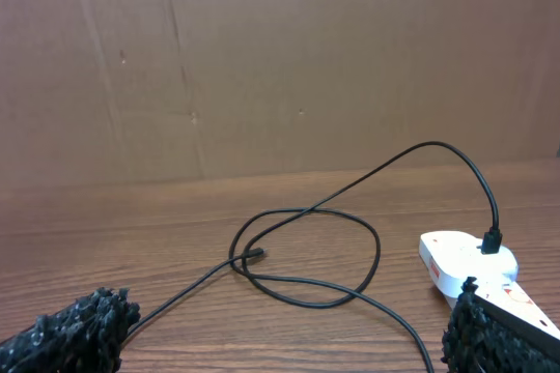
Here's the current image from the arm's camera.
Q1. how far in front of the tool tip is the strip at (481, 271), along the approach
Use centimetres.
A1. 15.9 centimetres.

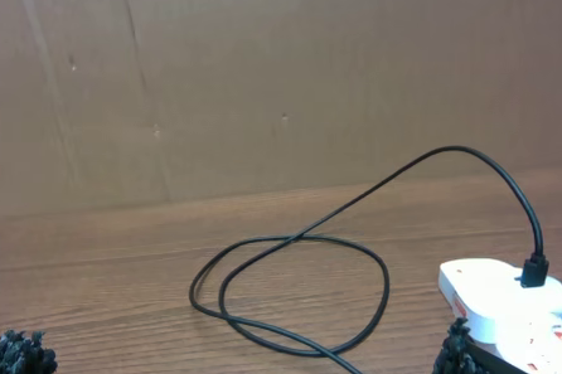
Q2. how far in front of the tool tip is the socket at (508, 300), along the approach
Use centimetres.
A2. 15.7 centimetres.

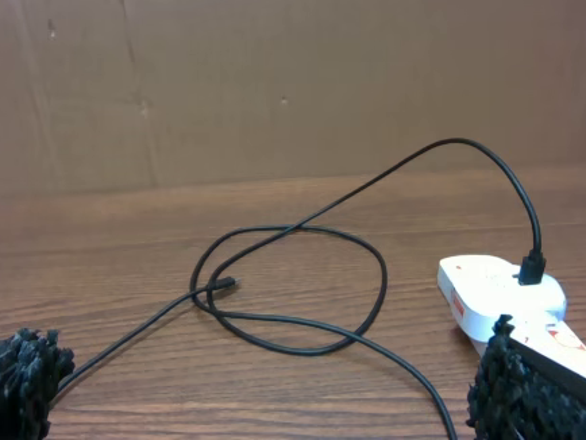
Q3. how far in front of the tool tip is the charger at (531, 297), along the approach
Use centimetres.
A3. 16.4 centimetres.

